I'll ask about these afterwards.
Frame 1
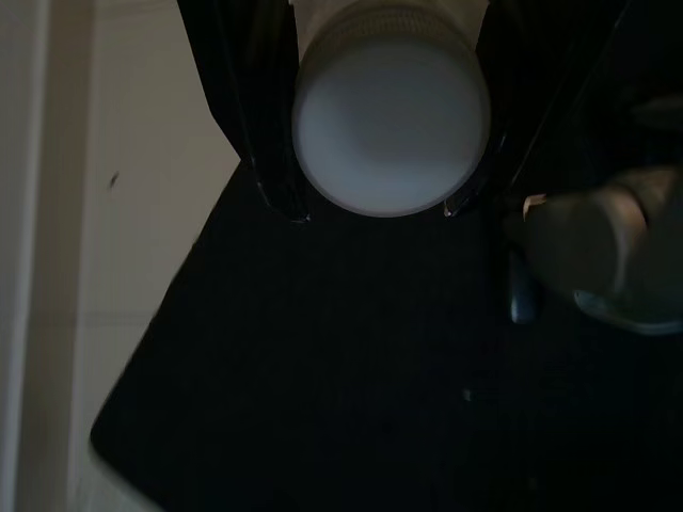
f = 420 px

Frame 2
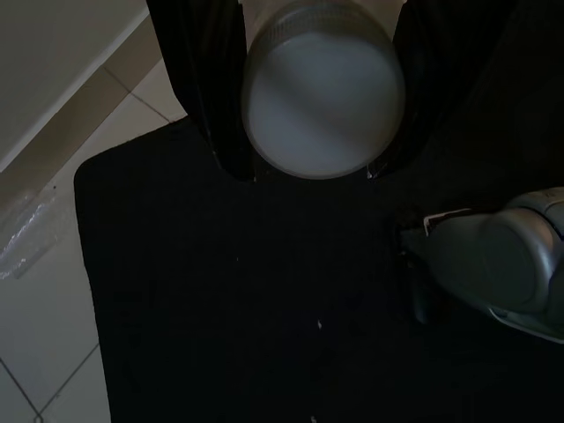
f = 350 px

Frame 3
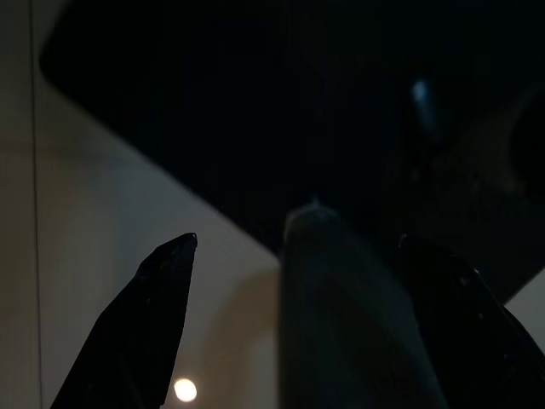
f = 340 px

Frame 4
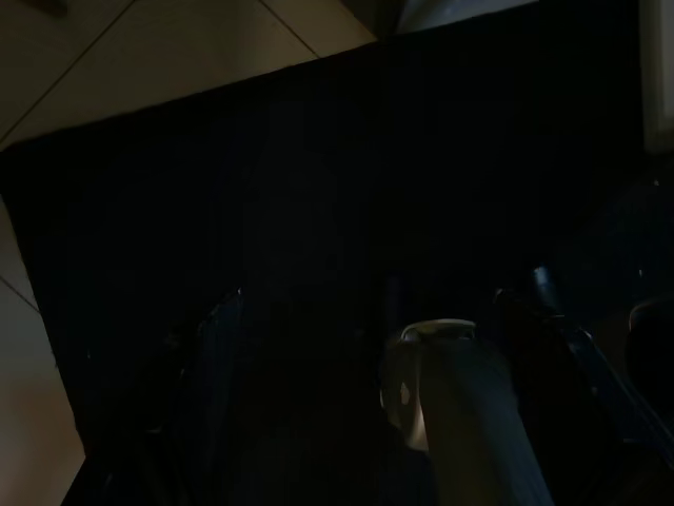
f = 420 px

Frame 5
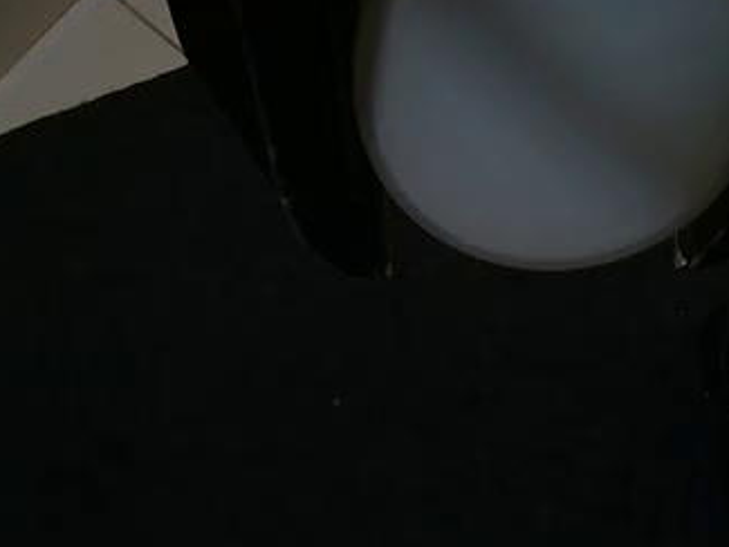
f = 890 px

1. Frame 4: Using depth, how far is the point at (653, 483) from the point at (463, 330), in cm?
27.0 cm.
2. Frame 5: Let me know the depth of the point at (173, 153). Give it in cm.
70.2 cm.
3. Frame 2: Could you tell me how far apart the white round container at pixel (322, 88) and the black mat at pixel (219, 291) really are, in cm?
52.3 cm.
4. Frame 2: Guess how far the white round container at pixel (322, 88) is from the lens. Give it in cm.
7.4 cm.
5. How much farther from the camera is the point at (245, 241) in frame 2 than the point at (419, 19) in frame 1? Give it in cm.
51.5 cm.
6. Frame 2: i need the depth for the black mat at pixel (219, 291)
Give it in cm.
56.4 cm.
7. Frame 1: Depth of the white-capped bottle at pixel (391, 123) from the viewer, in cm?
7.1 cm.
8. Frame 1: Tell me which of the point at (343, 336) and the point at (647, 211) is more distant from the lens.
The point at (343, 336).
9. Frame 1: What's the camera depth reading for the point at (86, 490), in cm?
60.5 cm.
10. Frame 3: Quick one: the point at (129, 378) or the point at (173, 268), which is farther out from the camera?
The point at (173, 268).
